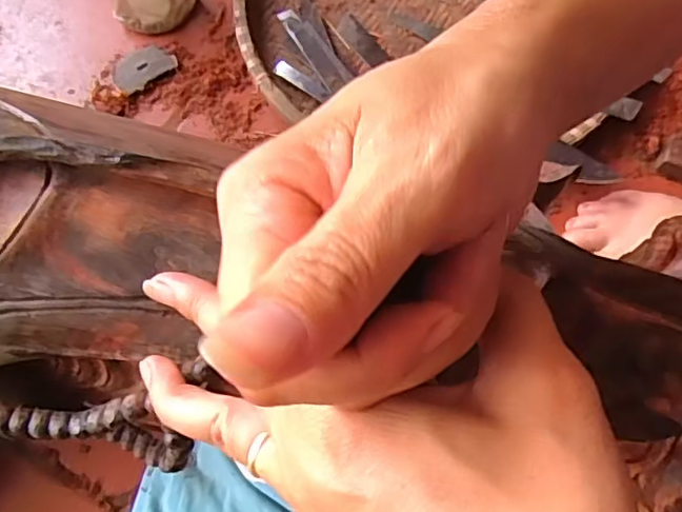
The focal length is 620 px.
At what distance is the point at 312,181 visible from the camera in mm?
131

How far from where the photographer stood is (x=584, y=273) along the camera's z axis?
8.63 inches

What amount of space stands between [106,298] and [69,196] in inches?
1.57

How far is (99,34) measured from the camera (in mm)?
552

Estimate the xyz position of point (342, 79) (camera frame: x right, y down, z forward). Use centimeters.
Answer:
(0.1, -14.4, 51.0)

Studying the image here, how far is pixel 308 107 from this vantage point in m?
0.51

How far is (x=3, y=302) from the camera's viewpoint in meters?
0.22

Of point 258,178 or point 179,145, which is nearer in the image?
point 258,178

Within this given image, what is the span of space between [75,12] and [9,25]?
60mm

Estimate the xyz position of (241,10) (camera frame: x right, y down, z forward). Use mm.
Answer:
(-84, -206, 523)

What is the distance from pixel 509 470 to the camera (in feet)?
0.44

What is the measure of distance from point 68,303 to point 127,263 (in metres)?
0.03

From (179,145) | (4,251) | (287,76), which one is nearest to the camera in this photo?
(4,251)

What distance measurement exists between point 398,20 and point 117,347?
42.5 cm

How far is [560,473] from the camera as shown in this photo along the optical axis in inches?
5.22

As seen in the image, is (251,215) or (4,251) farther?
(4,251)

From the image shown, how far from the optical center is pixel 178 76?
536mm

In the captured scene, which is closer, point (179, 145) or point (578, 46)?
point (578, 46)

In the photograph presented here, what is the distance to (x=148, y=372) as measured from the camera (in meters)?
0.21

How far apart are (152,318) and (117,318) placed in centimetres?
1.3

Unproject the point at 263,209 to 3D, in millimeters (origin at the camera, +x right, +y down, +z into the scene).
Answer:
(-16, -10, 130)

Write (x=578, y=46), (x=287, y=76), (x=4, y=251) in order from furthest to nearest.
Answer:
(x=287, y=76) → (x=4, y=251) → (x=578, y=46)
